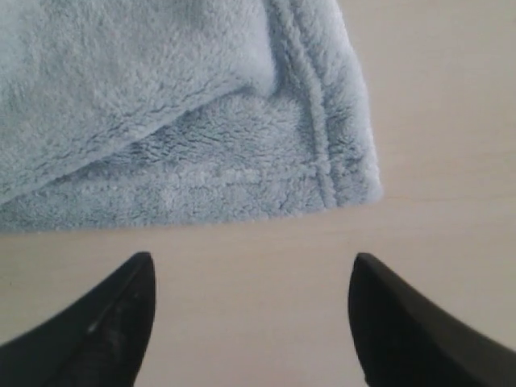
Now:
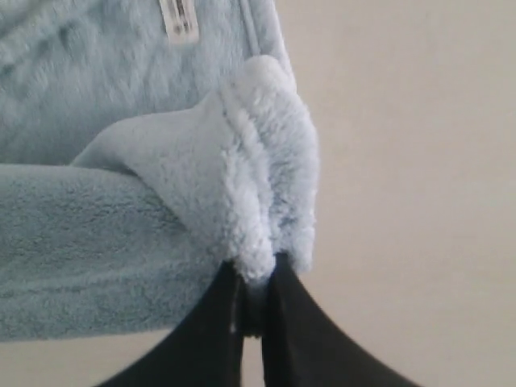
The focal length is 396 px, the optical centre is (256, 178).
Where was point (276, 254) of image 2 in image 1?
moved
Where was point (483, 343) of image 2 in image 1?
out of view
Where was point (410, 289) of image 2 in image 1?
out of view
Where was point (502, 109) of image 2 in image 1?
out of view
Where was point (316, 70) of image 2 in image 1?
out of view
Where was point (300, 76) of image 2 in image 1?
out of view
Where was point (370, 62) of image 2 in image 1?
out of view
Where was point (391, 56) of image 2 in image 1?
out of view
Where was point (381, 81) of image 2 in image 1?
out of view
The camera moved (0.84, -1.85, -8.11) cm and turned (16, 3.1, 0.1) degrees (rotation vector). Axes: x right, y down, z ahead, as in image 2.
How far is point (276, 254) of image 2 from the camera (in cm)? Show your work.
In image 1: it moved, so can't triangulate
Depth by eye ~ 11.6 cm
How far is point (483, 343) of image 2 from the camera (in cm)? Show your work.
In image 1: out of view, so can't triangulate
Depth by eye ~ 24.1 cm
